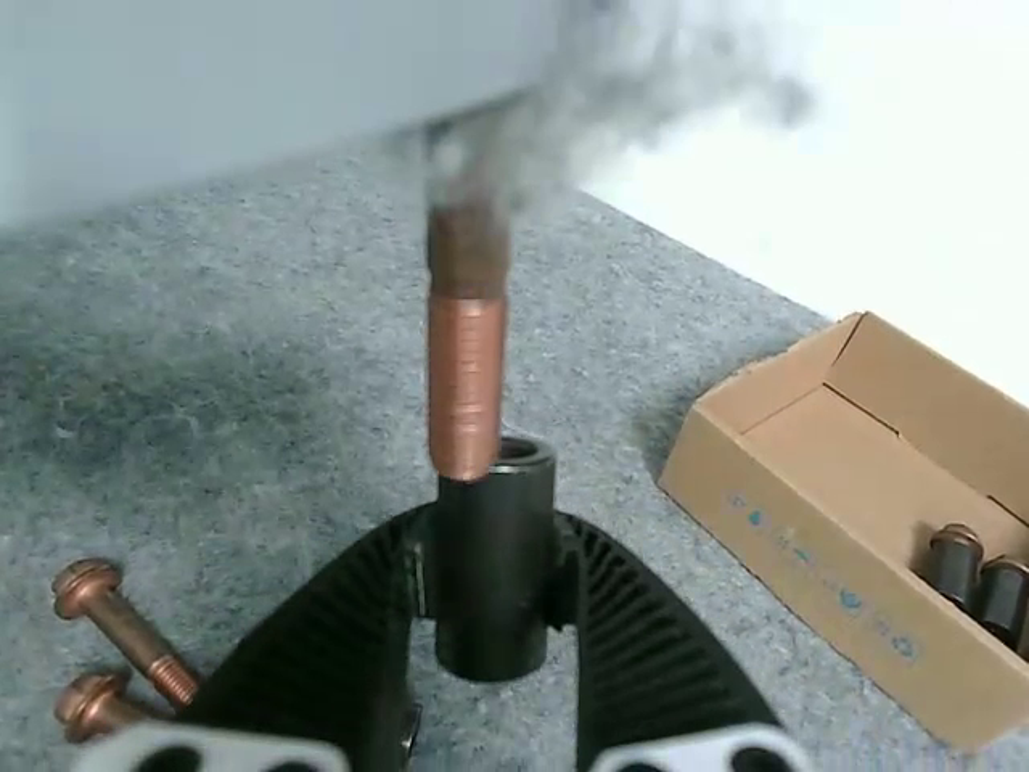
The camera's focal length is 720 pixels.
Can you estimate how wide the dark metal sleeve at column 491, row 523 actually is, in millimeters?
20

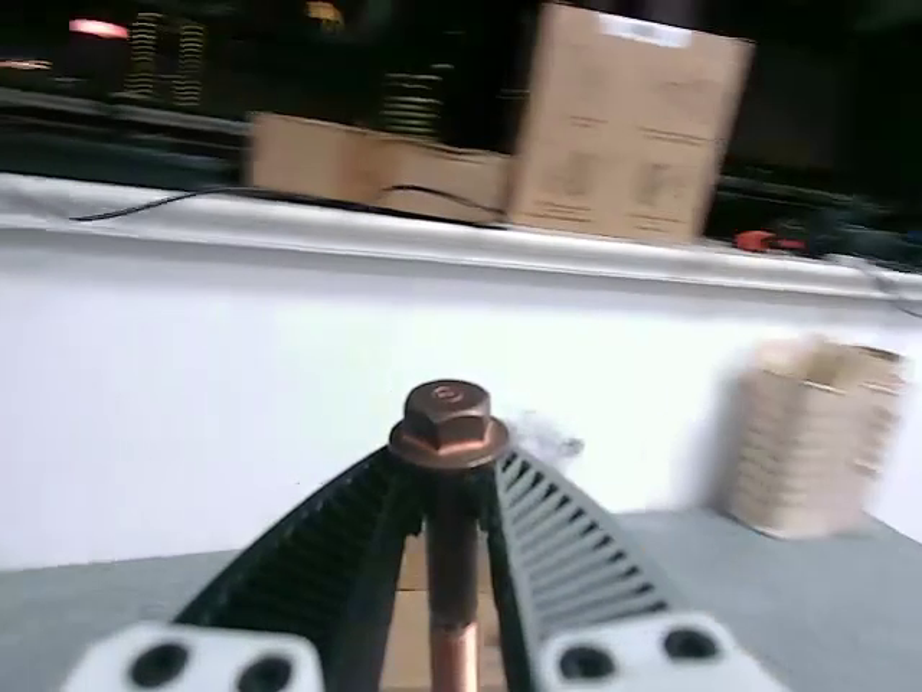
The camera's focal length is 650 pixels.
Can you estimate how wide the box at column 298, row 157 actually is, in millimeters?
53

